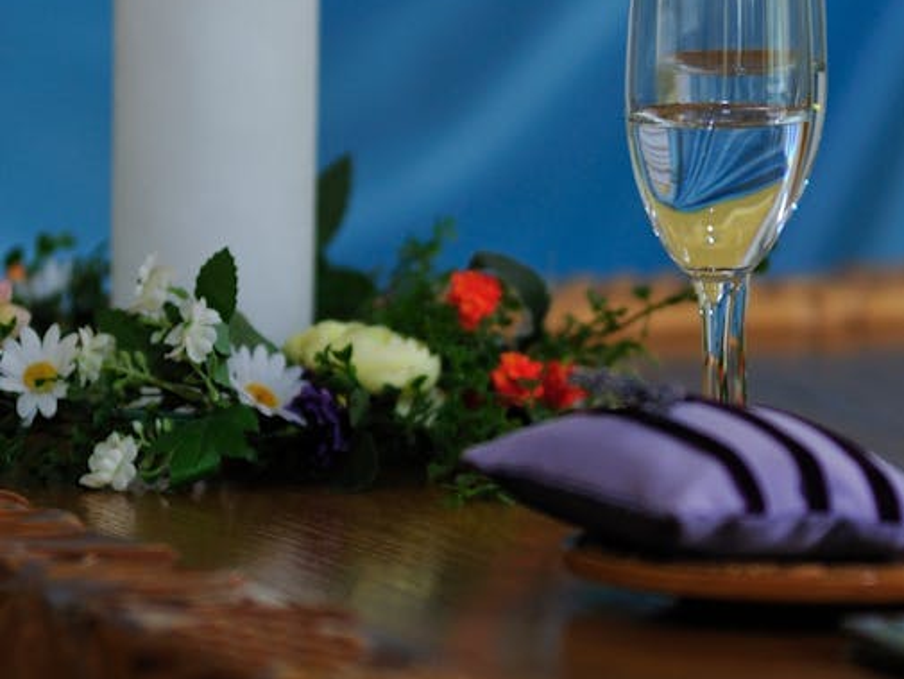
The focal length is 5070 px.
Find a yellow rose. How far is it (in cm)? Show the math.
Position in the image: (366, 353)
Edge pixels: (285, 341), (439, 369)
Size in pixels = sqrt((439 - 285)^2 + (369 - 341)^2) = 157 px
True size: about 5.7 cm
Distance from the camera = focal length * true size / size in pixels = 5070 * 5.7 / 157 = 184.1 cm
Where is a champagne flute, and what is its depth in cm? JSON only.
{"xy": [724, 81], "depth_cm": 174.0}
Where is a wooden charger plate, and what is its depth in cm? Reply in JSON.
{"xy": [874, 581], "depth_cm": 150.3}
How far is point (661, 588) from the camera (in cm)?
150.5
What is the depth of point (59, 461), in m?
1.788
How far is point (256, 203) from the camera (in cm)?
191.6
